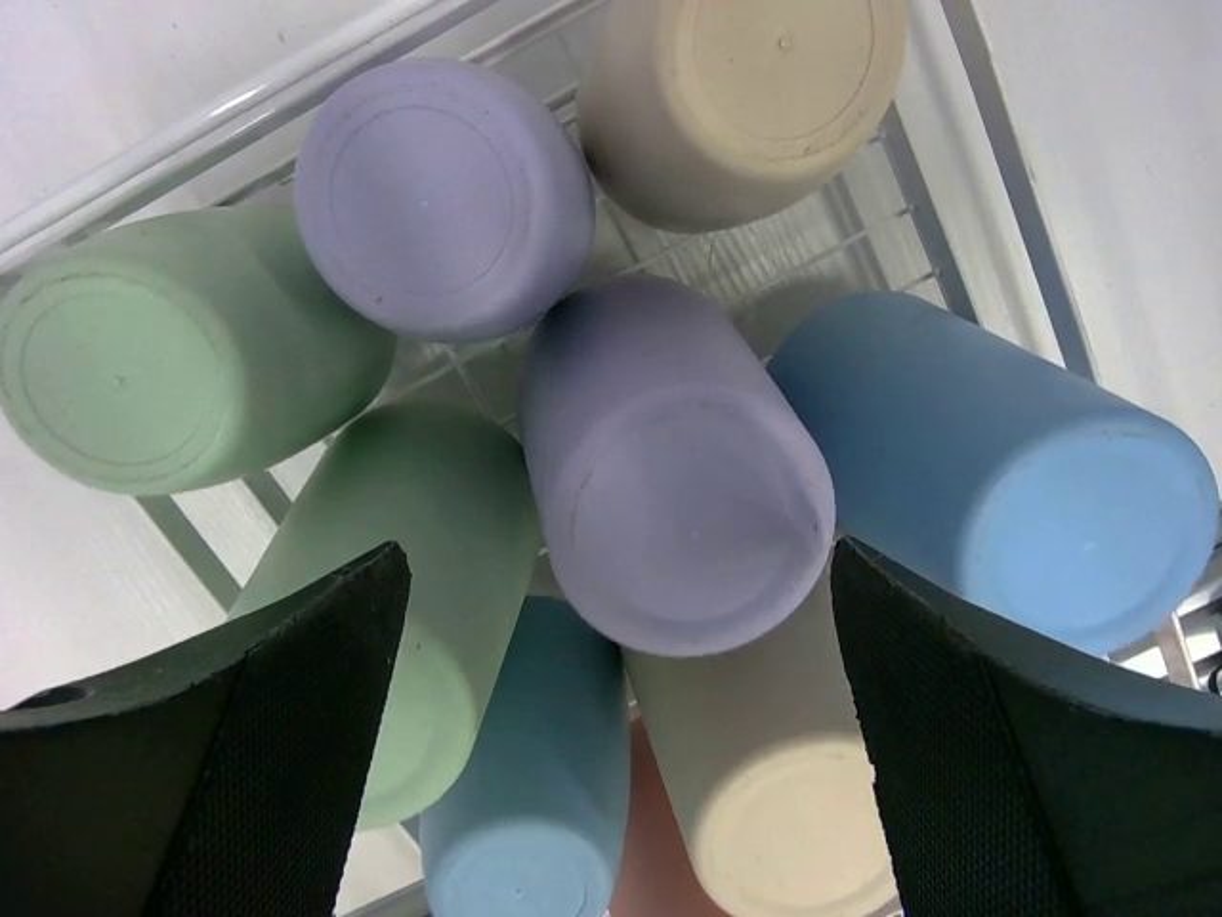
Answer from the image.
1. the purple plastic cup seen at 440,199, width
2.4 inches
